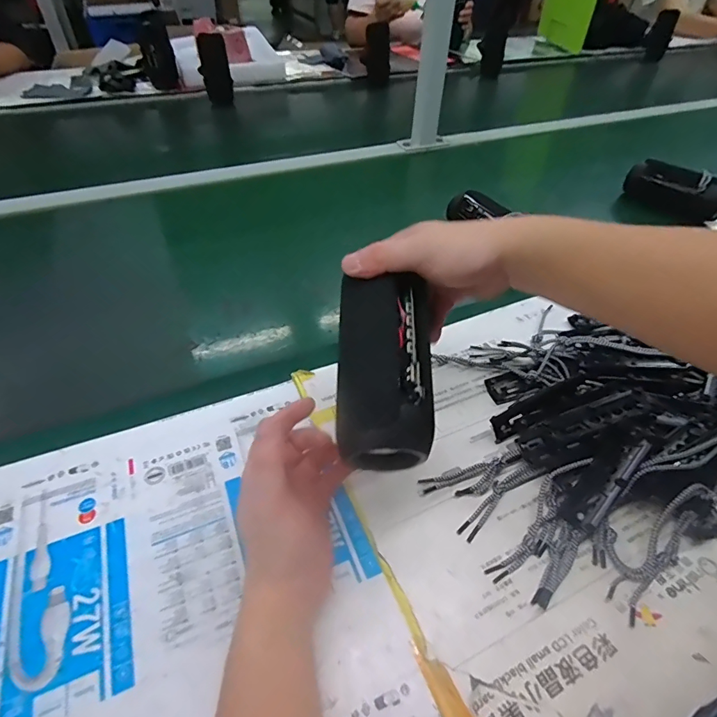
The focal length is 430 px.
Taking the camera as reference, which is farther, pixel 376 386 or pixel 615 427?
pixel 615 427

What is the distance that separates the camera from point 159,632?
0.997 feet

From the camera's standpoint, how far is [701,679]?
0.284m

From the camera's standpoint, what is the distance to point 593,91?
5.327ft

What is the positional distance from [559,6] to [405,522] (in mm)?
2067

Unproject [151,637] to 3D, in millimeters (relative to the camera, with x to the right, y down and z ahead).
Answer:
(-145, 195, 303)

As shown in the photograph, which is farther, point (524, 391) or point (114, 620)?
point (524, 391)

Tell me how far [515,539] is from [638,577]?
9.0 cm

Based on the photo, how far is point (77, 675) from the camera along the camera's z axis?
28.8 centimetres

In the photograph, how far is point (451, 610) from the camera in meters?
0.316

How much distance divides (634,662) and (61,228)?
89.0 cm

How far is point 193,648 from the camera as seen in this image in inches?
11.74

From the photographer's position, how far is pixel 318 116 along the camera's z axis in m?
1.328

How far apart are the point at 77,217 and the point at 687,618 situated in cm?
91.9

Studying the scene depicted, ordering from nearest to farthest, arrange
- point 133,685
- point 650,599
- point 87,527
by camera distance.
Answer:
point 133,685, point 650,599, point 87,527

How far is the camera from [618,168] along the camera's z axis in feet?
3.051

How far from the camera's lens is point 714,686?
0.923 feet

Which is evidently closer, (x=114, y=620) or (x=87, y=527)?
(x=114, y=620)

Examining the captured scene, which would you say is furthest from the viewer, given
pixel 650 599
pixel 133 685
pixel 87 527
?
pixel 87 527

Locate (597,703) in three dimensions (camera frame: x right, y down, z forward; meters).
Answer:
(0.153, 0.222, 0.277)

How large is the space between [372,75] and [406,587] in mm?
1405

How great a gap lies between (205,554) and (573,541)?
29.2 cm

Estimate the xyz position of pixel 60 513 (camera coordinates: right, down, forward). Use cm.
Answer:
(-24.9, 12.9, 36.0)
